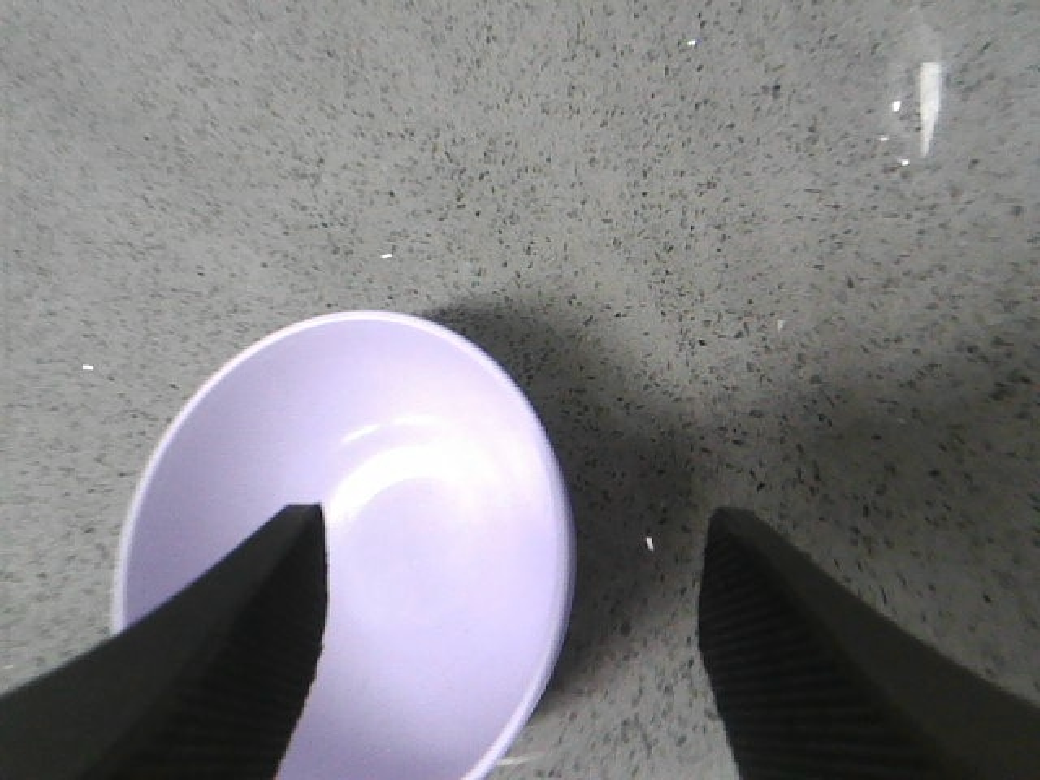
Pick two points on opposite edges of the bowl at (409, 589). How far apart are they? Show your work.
Physical size ≈ 12.0 cm
Opposite edges: (195, 396), (535, 703)
Size in pixels = √((535 - 195)² + (703 - 396)²) = 458 px
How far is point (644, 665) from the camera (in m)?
0.207
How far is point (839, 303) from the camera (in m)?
0.214
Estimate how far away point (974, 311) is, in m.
0.202
